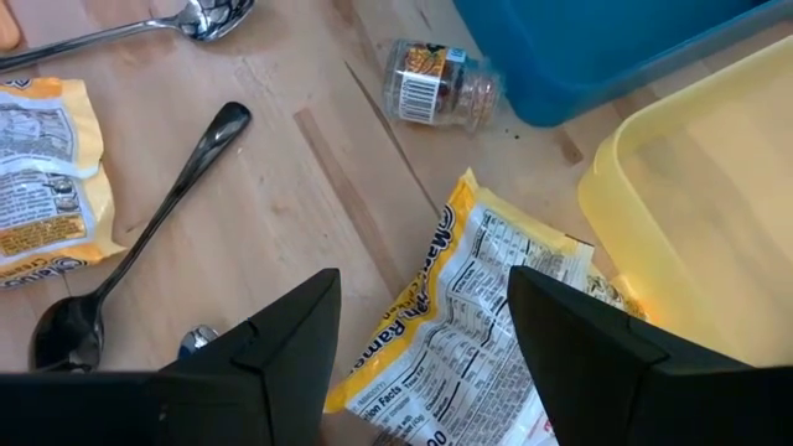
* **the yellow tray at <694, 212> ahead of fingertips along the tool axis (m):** 0.108
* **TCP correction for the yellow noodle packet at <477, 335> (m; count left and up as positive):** (-0.023, -0.045)
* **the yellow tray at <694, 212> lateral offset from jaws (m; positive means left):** -0.151
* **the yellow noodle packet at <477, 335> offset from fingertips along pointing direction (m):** 0.042
